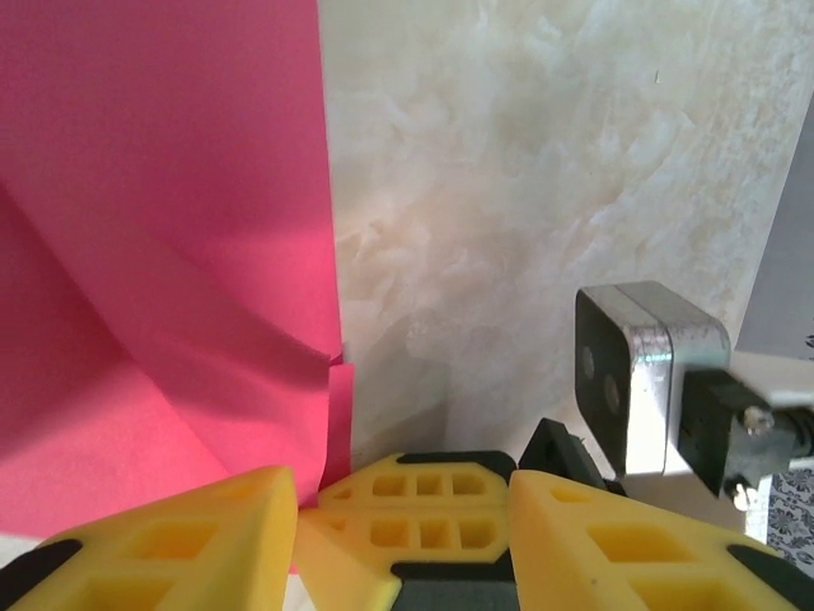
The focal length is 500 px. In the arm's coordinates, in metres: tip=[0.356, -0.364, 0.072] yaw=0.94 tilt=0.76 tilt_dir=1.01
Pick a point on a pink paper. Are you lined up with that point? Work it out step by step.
Pink paper: at (171, 336)
Spot straight below the gripper: (261, 383)
Gap right in the picture ~ -0.019 m
Gap up in the picture ~ 0.019 m
Picture right, in the arm's axes = (cos(yaw), sin(yaw)) = (cos(0.94), sin(0.94)) = (0.590, 0.808)
Picture up, in the arm's axes = (-sin(yaw), cos(yaw)) = (-0.808, 0.590)
Move = gap right * picture right + gap up * picture up = -0.019 * (0.590, 0.808) + 0.019 * (-0.808, 0.590) = (-0.027, -0.004) m
Target = tip + move = (0.356, -0.364) + (-0.027, -0.004) = (0.329, -0.368) m
Distance to move = sqrt((-0.027)**2 + (-0.004)**2) = 0.027 m
Lined up (within 0.02 m)? 0.027 >= 0.02, so no
